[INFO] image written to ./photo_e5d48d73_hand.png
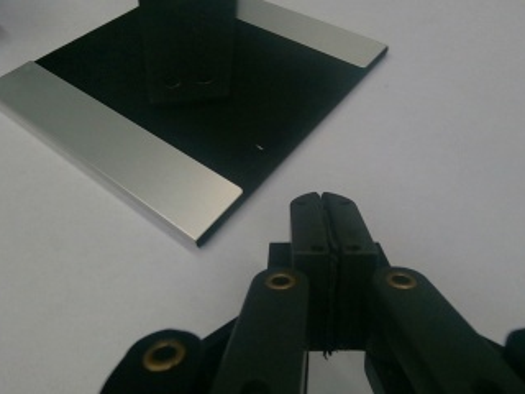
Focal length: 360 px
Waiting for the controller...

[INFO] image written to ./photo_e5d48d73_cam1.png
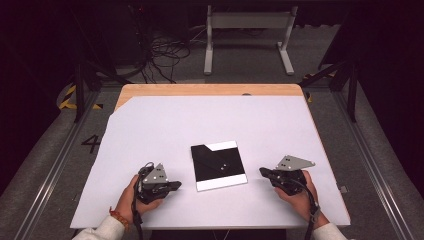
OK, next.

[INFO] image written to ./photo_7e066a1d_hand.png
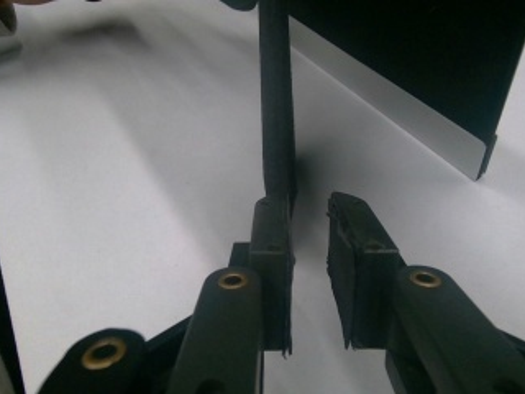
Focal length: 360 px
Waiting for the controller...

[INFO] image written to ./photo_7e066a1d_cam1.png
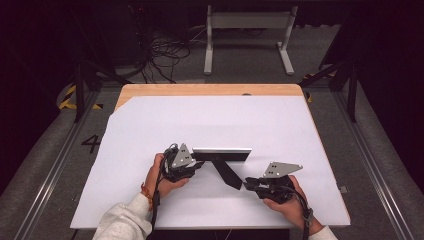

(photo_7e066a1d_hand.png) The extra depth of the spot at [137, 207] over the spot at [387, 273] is 100 mm.
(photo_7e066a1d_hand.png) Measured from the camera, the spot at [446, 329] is 54 mm away.
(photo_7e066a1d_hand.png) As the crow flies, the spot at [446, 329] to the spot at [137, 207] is 147 mm.
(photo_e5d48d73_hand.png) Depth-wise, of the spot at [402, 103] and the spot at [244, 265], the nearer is the spot at [244, 265].
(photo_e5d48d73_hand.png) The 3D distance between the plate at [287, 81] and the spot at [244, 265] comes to 109 mm.
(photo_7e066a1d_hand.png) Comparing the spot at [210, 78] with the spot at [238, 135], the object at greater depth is the spot at [210, 78].
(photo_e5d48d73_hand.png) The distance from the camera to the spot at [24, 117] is 191 mm.
